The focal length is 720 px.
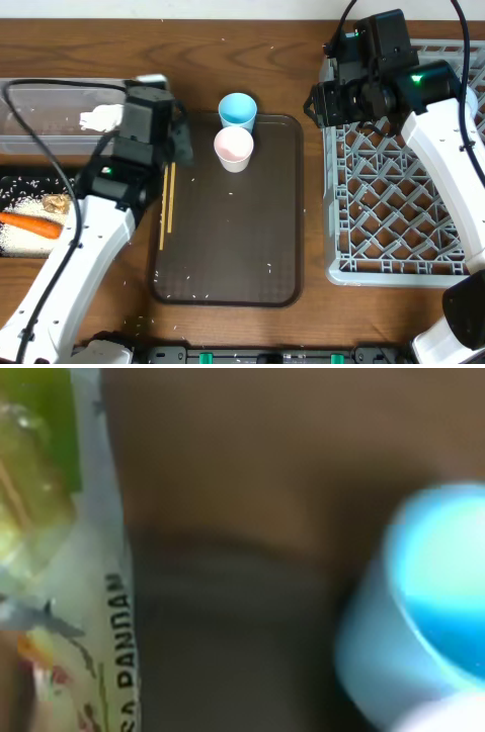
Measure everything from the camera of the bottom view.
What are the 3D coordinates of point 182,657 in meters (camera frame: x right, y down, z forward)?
(-0.027, 0.046, 0.306)

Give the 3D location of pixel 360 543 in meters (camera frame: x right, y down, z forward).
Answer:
(0.054, -0.003, 0.351)

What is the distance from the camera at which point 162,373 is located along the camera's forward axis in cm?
36.4

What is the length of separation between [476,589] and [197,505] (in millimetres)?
127

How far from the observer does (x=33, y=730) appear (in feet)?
0.91

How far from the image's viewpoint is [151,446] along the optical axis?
34.7 centimetres

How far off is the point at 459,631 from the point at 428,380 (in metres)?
0.16

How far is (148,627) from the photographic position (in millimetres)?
308

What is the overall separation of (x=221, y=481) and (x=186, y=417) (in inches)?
1.52

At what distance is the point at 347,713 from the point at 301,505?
100 millimetres

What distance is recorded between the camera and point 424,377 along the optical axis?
0.40 m

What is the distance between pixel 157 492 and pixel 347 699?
0.13 metres

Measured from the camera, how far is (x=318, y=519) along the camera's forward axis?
0.35m

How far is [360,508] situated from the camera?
358mm

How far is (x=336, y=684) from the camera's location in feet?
1.04

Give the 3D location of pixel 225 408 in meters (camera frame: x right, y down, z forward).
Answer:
(-0.010, -0.071, 0.364)

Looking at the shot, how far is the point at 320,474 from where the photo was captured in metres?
0.36
